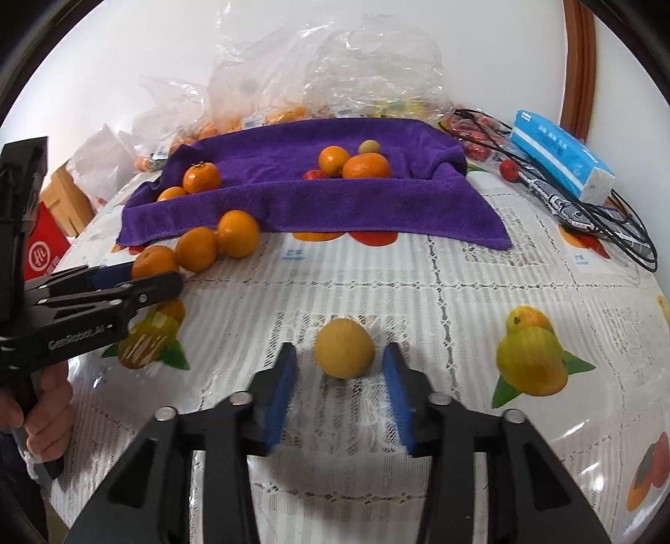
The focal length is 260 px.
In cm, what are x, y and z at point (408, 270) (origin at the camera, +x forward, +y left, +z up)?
(16.3, -4.4, 0.9)

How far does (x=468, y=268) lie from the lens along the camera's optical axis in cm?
16.0

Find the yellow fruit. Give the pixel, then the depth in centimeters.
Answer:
(344,347), 10.7 centimeters

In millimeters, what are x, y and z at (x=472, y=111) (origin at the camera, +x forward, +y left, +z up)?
(312, -217, 286)

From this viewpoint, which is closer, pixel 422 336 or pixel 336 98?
pixel 422 336

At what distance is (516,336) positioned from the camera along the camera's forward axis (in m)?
0.123

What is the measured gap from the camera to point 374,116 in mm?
310

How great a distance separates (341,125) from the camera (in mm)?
306

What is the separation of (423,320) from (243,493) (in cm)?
12.1

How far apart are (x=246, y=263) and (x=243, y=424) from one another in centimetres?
13.2

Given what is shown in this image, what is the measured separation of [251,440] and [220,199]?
182mm

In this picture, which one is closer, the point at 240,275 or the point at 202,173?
the point at 240,275

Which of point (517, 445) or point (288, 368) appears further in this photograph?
point (288, 368)

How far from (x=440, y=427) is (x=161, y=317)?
17.9cm

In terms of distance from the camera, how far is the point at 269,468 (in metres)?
0.088

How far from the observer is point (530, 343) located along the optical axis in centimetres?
11.8

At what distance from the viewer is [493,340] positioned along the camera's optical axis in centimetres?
12.4

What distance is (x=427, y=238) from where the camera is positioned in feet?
0.594
